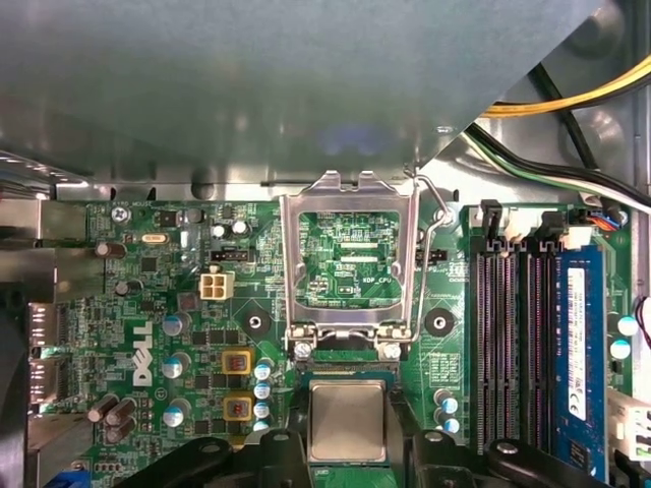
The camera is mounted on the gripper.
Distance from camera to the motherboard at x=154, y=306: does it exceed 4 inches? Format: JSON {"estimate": true}
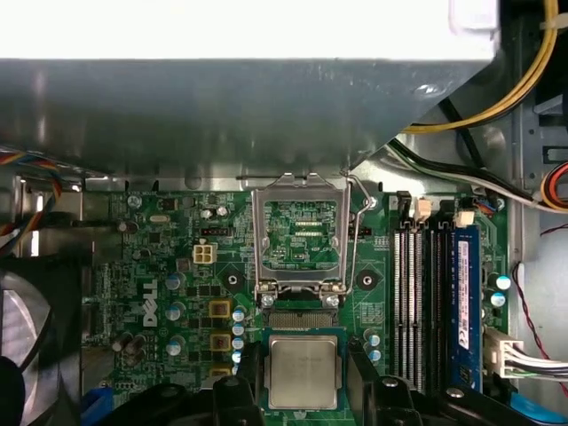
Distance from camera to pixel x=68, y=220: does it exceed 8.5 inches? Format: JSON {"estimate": false}
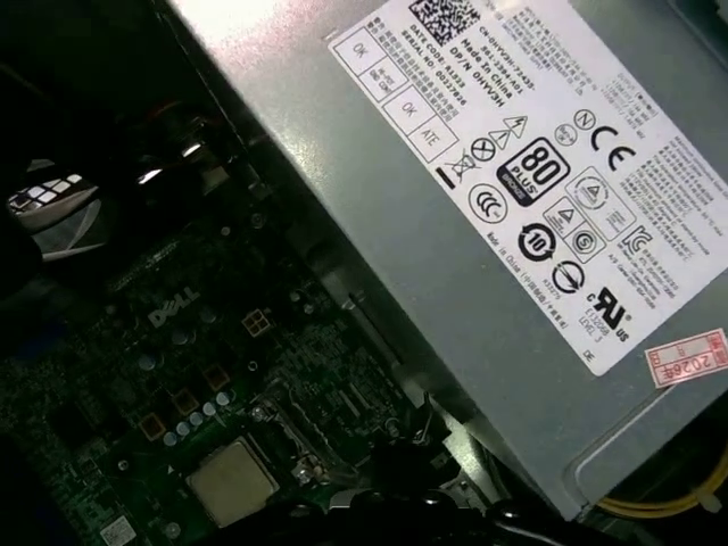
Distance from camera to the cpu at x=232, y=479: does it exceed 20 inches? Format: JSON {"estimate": false}
